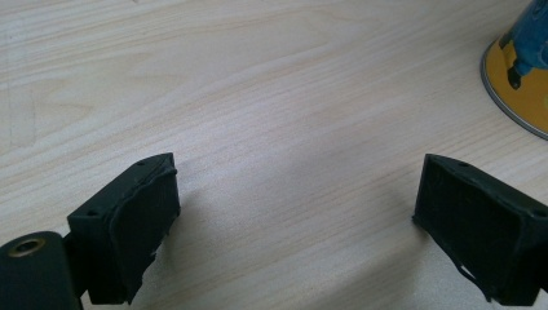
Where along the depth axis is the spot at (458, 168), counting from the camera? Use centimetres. 7.2 cm
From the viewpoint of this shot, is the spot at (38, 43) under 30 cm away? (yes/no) yes
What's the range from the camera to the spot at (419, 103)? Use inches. 4.9 in
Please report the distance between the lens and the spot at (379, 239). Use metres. 0.098 m
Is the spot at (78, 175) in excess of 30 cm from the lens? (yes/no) no
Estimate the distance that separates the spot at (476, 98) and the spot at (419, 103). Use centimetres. 2.7 cm
